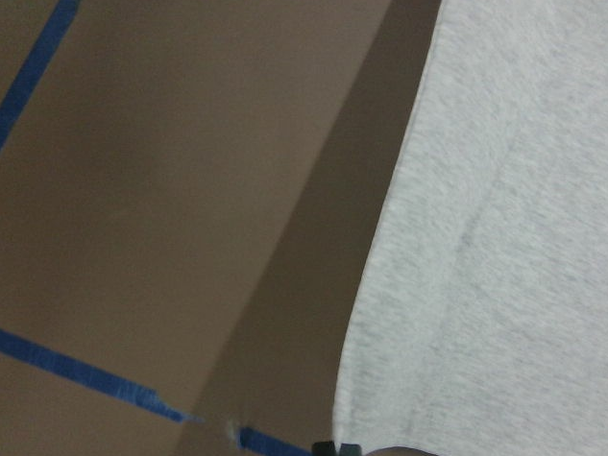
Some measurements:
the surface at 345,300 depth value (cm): 23
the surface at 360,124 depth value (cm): 23
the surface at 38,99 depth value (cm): 21
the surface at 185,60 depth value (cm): 22
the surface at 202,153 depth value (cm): 22
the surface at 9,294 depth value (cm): 20
